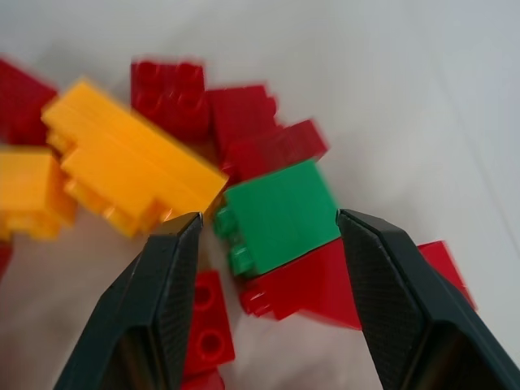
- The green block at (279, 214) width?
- 4.2 centimeters.
